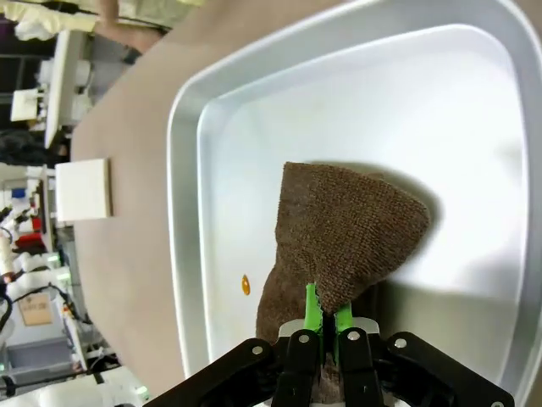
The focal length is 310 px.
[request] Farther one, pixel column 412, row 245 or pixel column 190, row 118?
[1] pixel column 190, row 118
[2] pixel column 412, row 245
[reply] [1] pixel column 190, row 118
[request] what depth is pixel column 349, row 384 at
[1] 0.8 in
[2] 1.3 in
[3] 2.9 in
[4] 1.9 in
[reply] [3] 2.9 in
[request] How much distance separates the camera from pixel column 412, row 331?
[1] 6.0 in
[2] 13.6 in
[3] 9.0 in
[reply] [1] 6.0 in
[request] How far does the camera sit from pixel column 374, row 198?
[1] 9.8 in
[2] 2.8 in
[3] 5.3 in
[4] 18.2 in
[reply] [3] 5.3 in
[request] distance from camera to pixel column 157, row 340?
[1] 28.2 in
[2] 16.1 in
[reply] [2] 16.1 in
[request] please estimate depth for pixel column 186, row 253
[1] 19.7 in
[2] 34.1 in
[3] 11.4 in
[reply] [3] 11.4 in
